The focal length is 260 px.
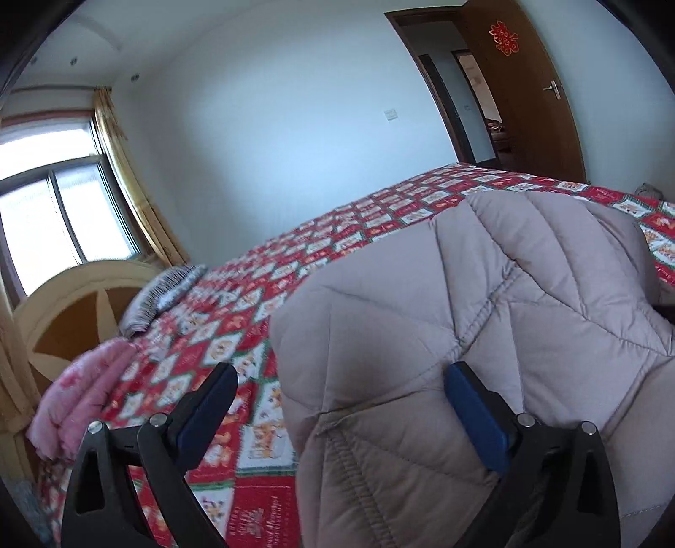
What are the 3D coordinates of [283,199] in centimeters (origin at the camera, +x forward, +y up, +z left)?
(205.6, 76.7, 47.2)

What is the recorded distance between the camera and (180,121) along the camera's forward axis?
5.421 feet

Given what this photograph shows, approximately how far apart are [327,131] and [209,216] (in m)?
1.27

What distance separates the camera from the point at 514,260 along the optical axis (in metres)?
0.11

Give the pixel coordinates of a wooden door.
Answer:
[527,97]

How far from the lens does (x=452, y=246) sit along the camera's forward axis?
13.1 centimetres

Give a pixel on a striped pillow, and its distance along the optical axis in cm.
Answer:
(163, 288), 115.7 cm

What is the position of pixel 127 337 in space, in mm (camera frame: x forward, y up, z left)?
(898, -220, 994)

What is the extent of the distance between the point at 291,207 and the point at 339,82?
3.869 ft

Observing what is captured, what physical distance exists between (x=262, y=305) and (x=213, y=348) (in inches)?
5.89

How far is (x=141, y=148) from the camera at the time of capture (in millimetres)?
1579

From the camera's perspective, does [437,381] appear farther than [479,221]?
No

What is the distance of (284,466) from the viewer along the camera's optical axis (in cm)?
19.7

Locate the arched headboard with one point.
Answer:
(63, 312)

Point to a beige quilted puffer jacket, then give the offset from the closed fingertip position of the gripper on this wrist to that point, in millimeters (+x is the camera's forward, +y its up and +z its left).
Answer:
[485, 304], offset (-18, 28, -71)

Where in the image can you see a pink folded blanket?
[80, 392]

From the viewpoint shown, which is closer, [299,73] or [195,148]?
[299,73]

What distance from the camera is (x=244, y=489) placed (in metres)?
0.18

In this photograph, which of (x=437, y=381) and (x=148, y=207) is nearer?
(x=437, y=381)

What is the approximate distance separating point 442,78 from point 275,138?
9.802ft

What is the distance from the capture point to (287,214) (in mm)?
2112

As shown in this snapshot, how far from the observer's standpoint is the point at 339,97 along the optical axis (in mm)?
1691
